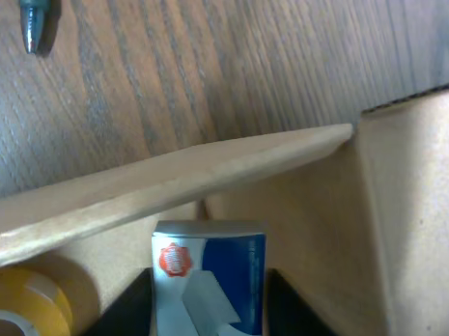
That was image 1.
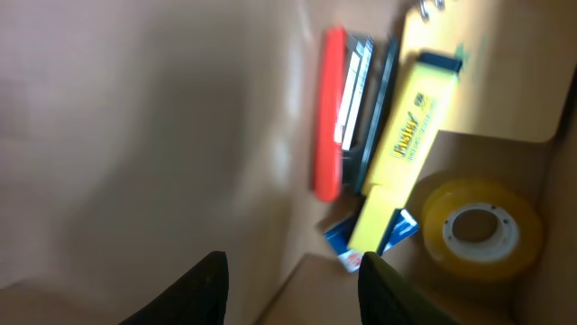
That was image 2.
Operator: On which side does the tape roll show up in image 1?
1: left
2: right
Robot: 1: left
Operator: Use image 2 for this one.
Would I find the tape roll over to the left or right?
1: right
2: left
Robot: 1: right
